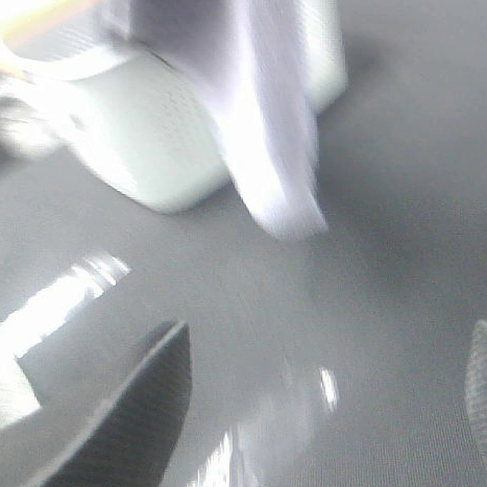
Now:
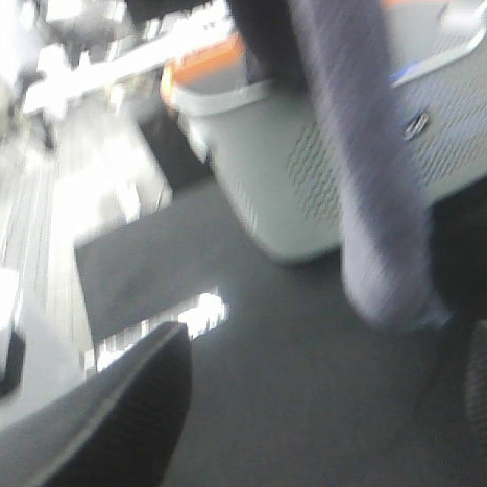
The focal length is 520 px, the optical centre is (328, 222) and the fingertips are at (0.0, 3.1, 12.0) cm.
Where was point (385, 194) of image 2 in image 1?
[289, 125]
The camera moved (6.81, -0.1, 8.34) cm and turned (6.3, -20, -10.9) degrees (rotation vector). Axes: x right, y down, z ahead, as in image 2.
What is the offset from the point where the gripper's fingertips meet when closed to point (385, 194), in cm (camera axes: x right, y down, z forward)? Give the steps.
In image 1: (289, 125)
Lens distortion: small
With the camera's turn undone = (289, 125) rotated by (-6.3, 20, 10.9) degrees = (487, 193)
Disparity in x = 487 - 385 = 102 px
Pixels from centre = 487 - 328 = 159 px
Depth = (focal length · move right - pixels from centre · move ahead) / disparity = (520 · 6.81 - 159 · 8.34) / 102 = (3541.2 - 1326.06) / 102 = 2215.14 / 102 = 21.7 cm
Right of the camera = (x - centre x) · depth / focal length = (385 - 328) · 21.7 / 520 = 2.4 cm
Down from the camera = (y - centre y) · depth / focal length = (194 - 222) · 21.7 / 520 = -1.2 cm
From the fingertips = (right, down, depth) - fingertips = (2.4, -1.2, 21.7) - (0.0, 3.1, 12.0) = (2.4, -4.3, 9.7) cm
Is that point where the fingertips would close? no
